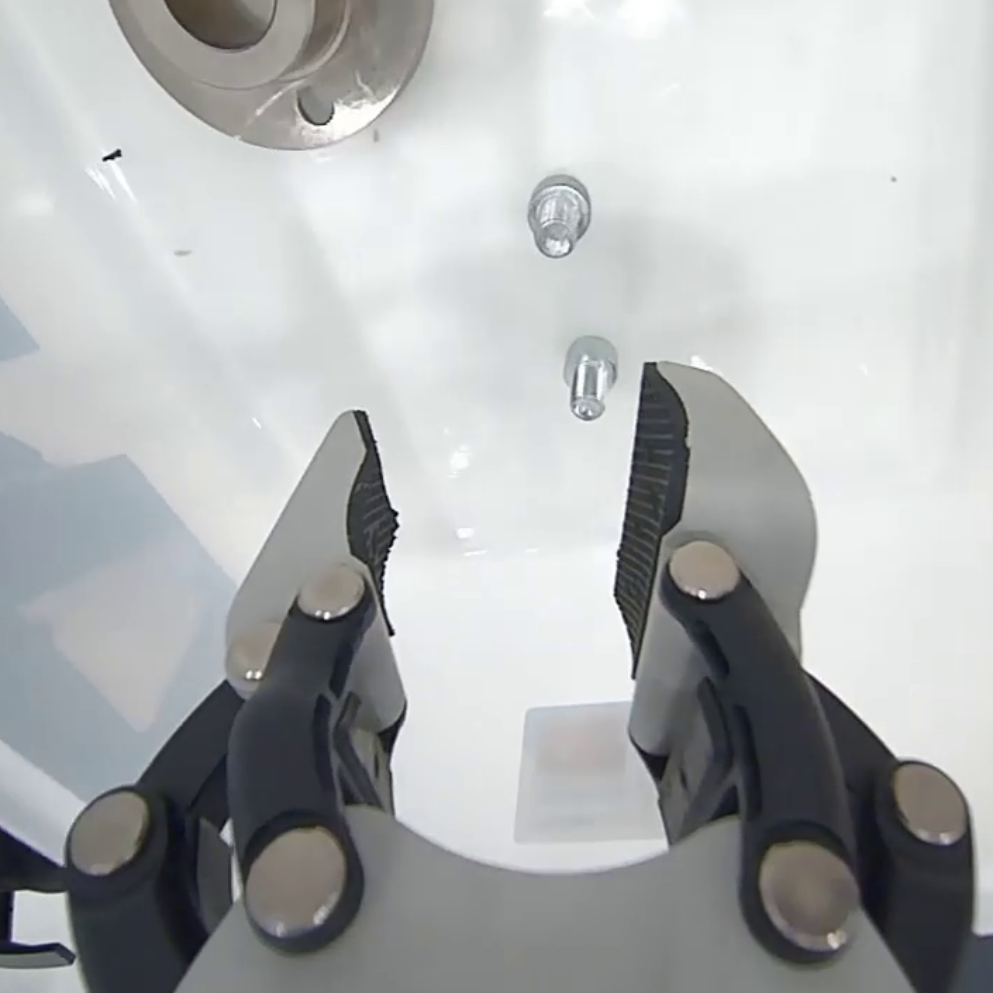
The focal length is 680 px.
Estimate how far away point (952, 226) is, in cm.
13.6
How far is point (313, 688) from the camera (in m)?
0.07
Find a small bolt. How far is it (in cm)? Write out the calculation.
Position in the image: (559, 204)
Opposite edges: (559, 175), (559, 257)
Size in the image = 257 - 175 = 82 px
Actual size: about 1.6 cm
Depth = focal length * actual size / size in the image = 680 * 1.6 / 82 = 13.3 cm
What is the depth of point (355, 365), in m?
0.17
